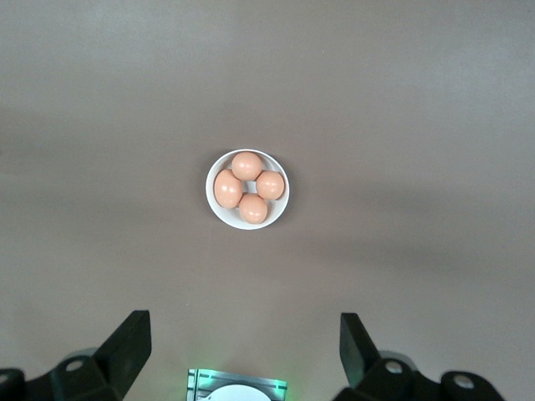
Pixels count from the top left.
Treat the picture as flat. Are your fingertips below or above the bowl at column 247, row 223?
In the picture, the fingertips are below the bowl at column 247, row 223.
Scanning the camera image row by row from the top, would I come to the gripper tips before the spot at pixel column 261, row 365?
Yes.
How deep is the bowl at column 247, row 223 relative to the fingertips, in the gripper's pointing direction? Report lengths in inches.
Approximately 12.7 inches.
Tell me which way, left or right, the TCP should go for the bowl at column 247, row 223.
Should be left.
